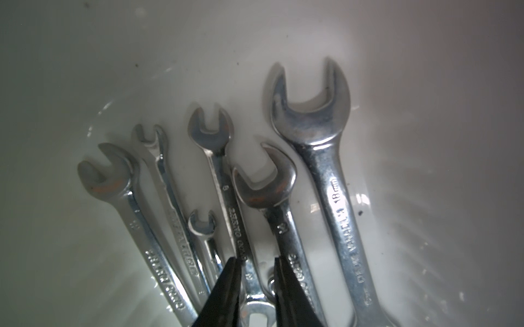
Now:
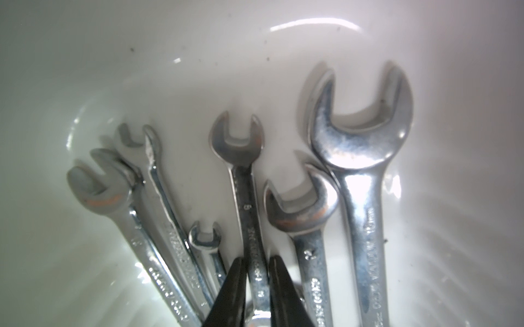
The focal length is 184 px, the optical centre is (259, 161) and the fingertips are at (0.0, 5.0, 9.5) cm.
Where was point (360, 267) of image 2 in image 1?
[338, 240]
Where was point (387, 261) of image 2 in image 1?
[362, 231]
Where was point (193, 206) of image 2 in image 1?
[187, 193]
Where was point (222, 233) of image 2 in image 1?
[216, 222]
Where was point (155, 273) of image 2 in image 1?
[151, 257]
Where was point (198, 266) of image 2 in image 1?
[196, 253]
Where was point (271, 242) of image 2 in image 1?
[252, 224]
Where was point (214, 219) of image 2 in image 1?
[210, 208]
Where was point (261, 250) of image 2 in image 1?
[242, 230]
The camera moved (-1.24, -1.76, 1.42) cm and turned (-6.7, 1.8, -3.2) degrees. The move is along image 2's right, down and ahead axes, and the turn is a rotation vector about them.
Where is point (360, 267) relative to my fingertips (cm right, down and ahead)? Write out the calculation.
Match in image 1: (338, 240)
Lens distortion: small
With the camera's turn undone = (338, 240) rotated by (6.7, -1.8, 3.2) degrees = (324, 219)
Parallax in y = 219 - 267 = -48 px
Pixels from centre = 219 - 161 = 58 px
Depth = (focal length * move down - pixels from centre * move ahead) / parallax = (184 * (-1.76) - 58 * 1.42) / (-48) = (-323.84 - 82.36) / (-48) = -406.2 / (-48) = 8.5 cm
Right of the camera ≈ 4.7 cm
Down from the camera ≈ 4.6 cm
From the fingertips = (right, down, depth) - fingertips = (4.7, 4.6, 8.5) - (0.0, 5.0, 9.5) = (4.7, -0.4, -1.0) cm
If I closed now, would that point be between the fingertips? maybe
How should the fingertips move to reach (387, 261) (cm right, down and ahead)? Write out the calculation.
Match in image 1: (362, 231)
Lens distortion: small
With the camera's turn undone = (362, 231) rotated by (6.7, -1.8, 3.2) degrees = (348, 212)
Parallax in y = 212 - 261 = -49 px
Pixels from centre = 212 - 161 = 51 px
Depth = (focal length * move down - pixels from centre * move ahead) / parallax = (184 * (-1.76) - 51 * 1.42) / (-49) = (-323.84 - 72.42) / (-49) = -396.26 / (-49) = 8.1 cm
Right of the camera ≈ 5.7 cm
Down from the camera ≈ 4.2 cm
From the fingertips = (right, down, depth) - fingertips = (5.7, 4.2, 8.1) - (0.0, 5.0, 9.5) = (5.7, -0.8, -1.4) cm
If I closed now, would that point be between the fingertips? no
